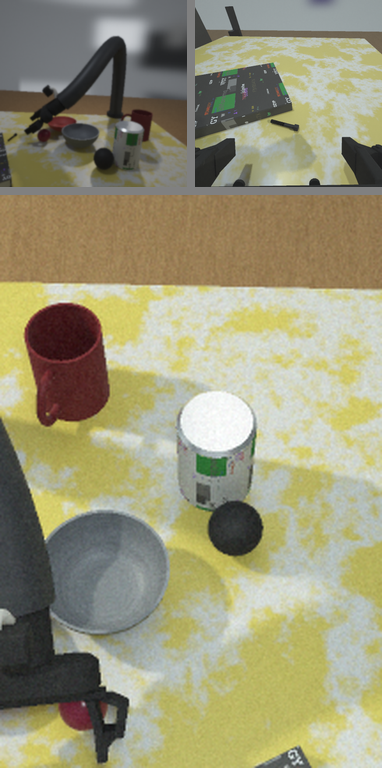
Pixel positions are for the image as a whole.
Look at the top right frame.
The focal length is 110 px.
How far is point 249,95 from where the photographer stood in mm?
207

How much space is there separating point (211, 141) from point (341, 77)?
274 mm

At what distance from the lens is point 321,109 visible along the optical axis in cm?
19.2

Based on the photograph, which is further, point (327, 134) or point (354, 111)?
point (354, 111)

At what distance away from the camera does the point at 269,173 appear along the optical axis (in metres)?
0.130

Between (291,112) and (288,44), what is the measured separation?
14.49 inches

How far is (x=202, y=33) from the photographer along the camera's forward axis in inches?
24.36

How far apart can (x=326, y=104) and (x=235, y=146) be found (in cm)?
15.4

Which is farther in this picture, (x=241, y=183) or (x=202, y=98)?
(x=202, y=98)

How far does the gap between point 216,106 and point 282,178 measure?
14.8cm

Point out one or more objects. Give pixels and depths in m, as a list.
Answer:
- bolt [286,125]: 0.167 m
- book [227,100]: 0.201 m

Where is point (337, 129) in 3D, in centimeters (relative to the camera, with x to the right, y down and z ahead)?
(7.4, 5.3, 16.1)

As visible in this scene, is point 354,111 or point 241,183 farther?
point 354,111

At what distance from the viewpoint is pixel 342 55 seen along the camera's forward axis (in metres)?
0.359

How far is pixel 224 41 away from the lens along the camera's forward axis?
552 mm

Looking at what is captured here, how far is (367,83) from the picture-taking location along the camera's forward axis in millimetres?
237

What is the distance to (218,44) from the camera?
0.519m

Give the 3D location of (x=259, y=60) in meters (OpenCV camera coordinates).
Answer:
(-0.090, -0.102, 0.362)
